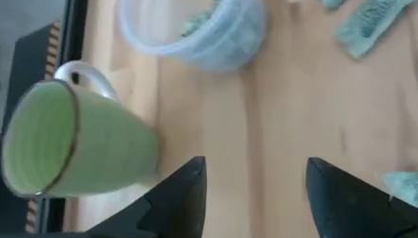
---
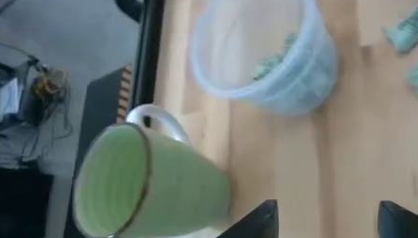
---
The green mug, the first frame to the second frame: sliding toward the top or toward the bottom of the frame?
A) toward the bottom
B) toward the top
A
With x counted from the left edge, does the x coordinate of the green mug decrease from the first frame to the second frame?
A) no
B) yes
A
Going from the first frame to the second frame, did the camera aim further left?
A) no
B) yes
B
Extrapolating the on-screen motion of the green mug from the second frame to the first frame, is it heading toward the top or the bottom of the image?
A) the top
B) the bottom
A
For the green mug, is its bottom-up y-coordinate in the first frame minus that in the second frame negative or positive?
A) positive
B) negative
A
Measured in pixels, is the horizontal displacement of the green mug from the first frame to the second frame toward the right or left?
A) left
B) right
B
